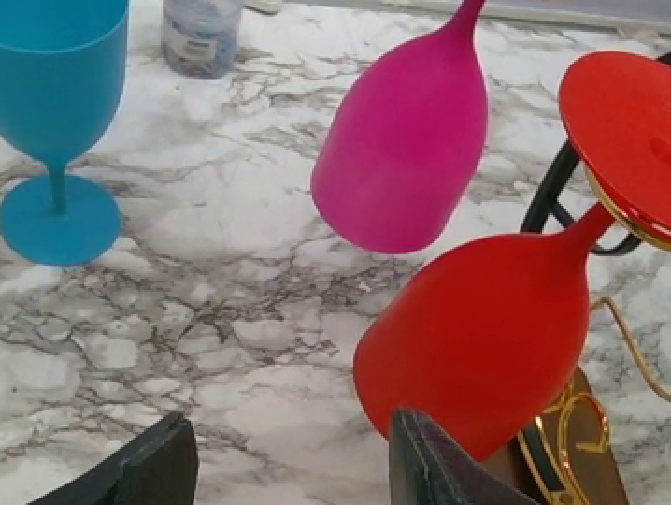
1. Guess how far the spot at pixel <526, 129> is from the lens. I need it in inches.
~26.1 inches.
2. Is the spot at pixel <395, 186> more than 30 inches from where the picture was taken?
Nope.
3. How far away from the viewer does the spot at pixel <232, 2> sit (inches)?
~22.5 inches.
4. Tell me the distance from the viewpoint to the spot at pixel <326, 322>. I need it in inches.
~19.0 inches.
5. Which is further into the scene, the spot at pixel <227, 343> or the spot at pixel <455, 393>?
The spot at pixel <227, 343>.
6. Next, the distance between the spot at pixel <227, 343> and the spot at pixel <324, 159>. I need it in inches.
~5.5 inches.
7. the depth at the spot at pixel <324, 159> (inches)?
~15.0 inches.
